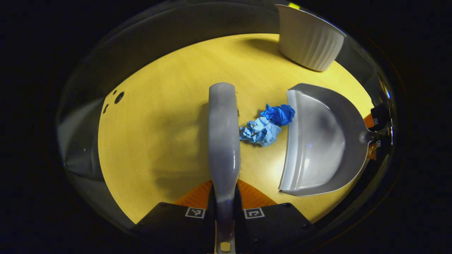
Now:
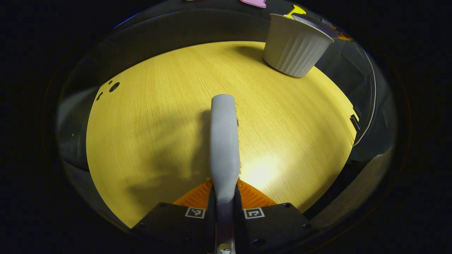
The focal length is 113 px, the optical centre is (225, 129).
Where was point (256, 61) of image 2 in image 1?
[273, 54]
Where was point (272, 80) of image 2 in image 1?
[294, 76]
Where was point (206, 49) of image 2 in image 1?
[214, 44]
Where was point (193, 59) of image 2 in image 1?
[201, 56]
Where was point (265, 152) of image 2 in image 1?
[288, 165]
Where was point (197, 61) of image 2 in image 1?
[206, 58]
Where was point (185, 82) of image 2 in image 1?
[195, 84]
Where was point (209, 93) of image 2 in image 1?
hidden
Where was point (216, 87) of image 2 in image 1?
hidden
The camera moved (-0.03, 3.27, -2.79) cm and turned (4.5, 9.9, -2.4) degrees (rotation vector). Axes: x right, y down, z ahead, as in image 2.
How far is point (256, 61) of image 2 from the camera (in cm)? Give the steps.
In image 1: (273, 54)
Lens distortion: too large to triangulate
Depth ≈ 29.3 cm
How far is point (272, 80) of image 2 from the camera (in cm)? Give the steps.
In image 1: (294, 76)
Lens distortion: too large to triangulate
Depth ≈ 25.8 cm
